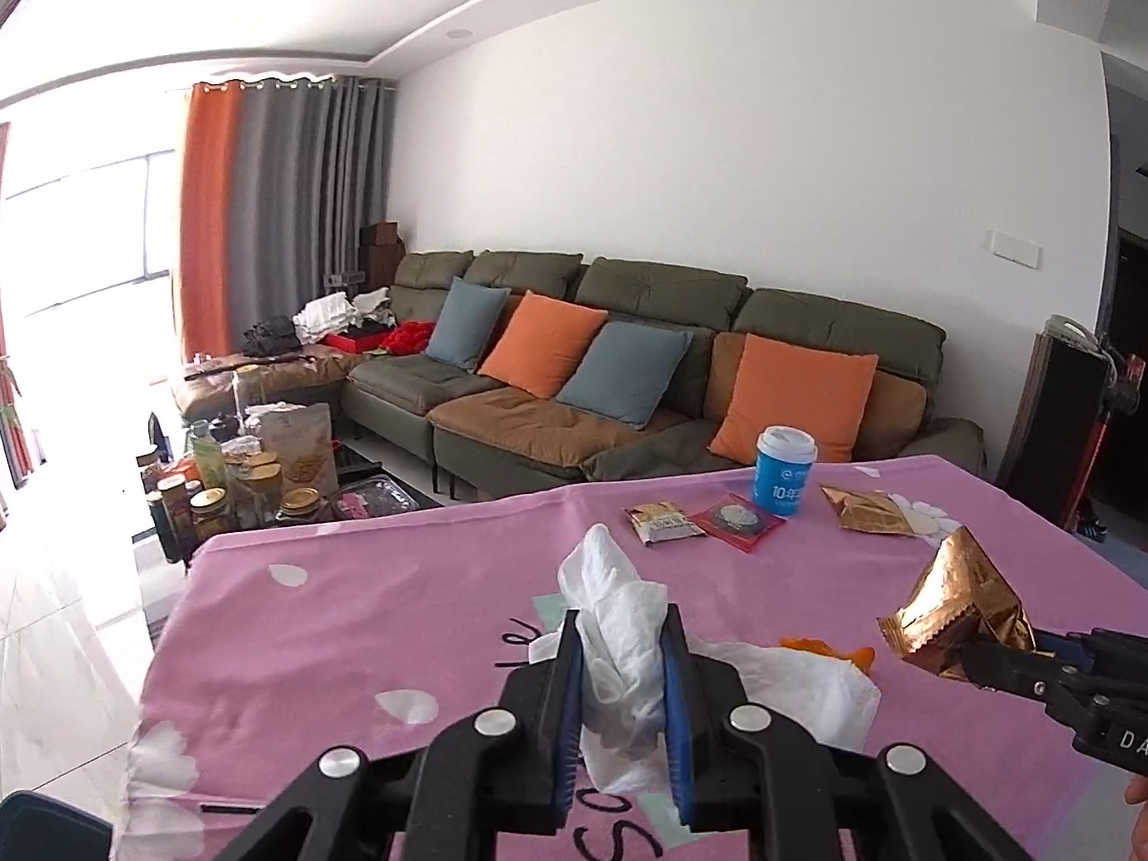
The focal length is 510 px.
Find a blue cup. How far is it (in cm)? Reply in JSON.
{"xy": [786, 453], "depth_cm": 46.1}
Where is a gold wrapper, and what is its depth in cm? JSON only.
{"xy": [961, 599], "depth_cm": 17.2}
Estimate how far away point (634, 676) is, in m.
0.103
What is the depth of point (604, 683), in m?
0.105
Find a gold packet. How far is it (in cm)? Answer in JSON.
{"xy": [873, 513], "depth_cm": 47.8}
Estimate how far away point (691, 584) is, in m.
0.372
